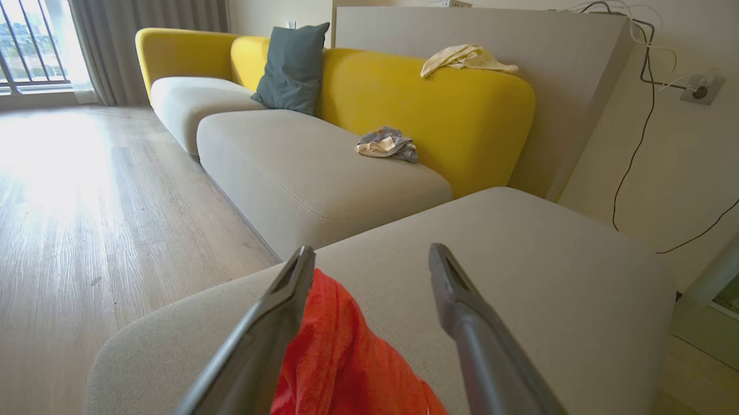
For the crumpled cloth seen at (386, 143) versus the teal pillow seen at (291, 66), closer to the camera is the crumpled cloth.
The yellow backrest seen at (427, 109) has a depth from the camera of 961mm.
From the camera's viewpoint, the closer of the point at (583, 371) and the point at (462, 19) is the point at (583, 371).
Seen from the camera, the point at (525, 37) lies at a depth of 921mm.
The z-distance from the camera to the point at (531, 296) is 474mm.
Seen from the camera, the point at (598, 174) lies at a depth of 1092mm.
The camera sees the point at (636, 99) at a depth of 961mm.
